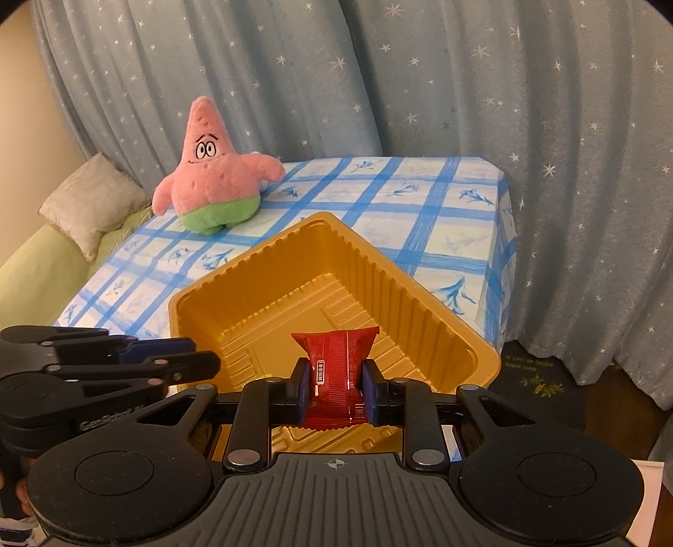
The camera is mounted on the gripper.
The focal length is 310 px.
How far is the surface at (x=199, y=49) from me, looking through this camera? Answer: 60.9 cm
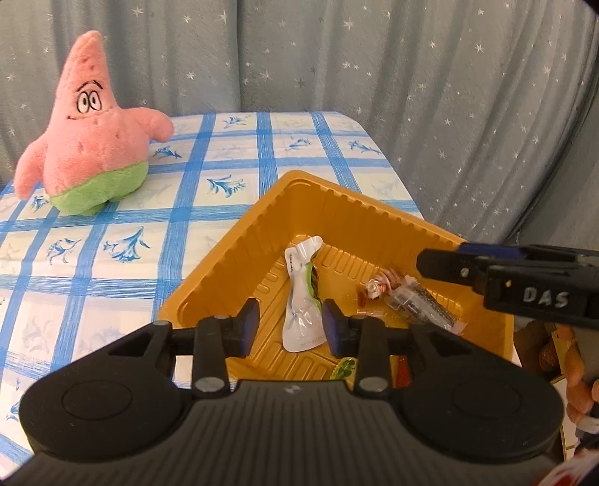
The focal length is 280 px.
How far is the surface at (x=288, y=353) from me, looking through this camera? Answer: 23.1 cm
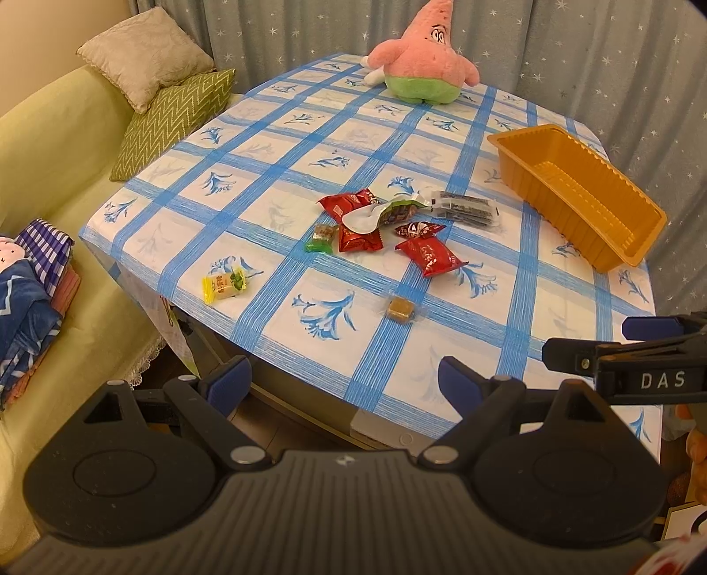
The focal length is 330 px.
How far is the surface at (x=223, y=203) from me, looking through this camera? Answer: 39.6 cm
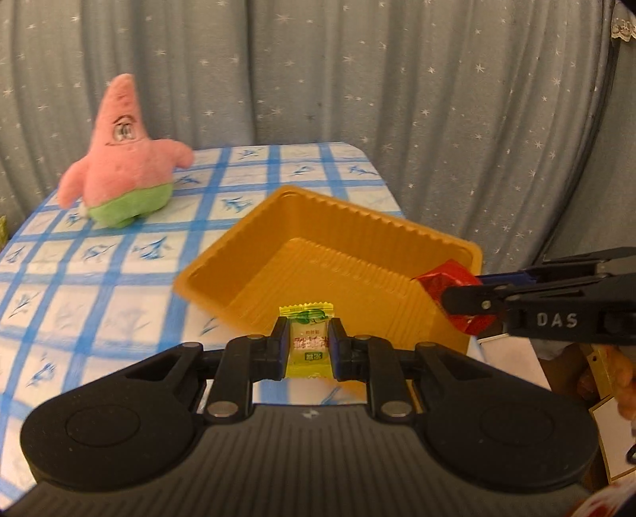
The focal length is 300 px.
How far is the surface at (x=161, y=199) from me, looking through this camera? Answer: 44.8 cm
